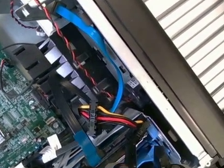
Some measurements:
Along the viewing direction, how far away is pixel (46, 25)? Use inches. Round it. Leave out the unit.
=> 10
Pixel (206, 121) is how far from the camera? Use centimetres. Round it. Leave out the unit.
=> 18
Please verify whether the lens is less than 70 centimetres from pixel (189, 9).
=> yes
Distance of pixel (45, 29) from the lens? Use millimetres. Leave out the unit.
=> 241
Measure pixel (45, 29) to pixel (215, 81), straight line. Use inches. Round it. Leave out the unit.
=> 12
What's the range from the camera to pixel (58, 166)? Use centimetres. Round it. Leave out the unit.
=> 23
